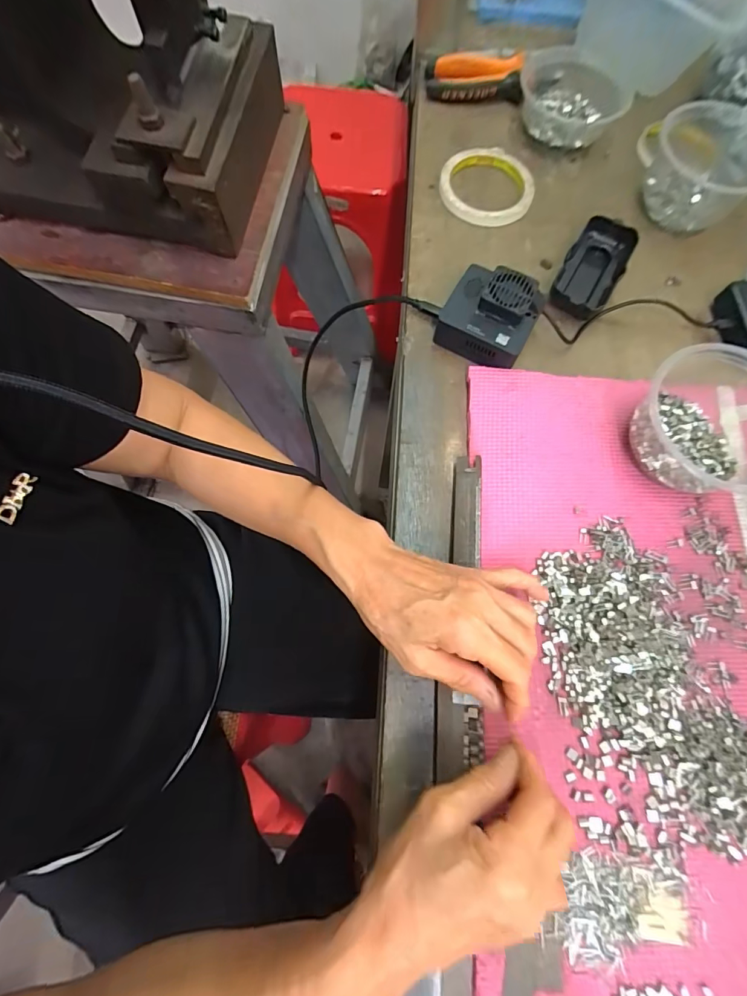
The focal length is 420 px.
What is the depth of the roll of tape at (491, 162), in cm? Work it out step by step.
Endpoints: (438, 188), (535, 188)
Real span ≈ 10.1 cm
Span in the image = 535 - 438 = 97 px
Depth = focal length * real span / span in the image = 420 * 10.1 / 97 = 43.7 cm
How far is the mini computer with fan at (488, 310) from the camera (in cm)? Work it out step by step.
Endpoints: (511, 269), (465, 359)
Real span ≈ 9.0 cm
Span in the image = sqrt((511 - 465)^2 + (359 - 269)^2) = 101 px
Depth = focal length * real span / span in the image = 420 * 9.0 / 101 = 37.4 cm
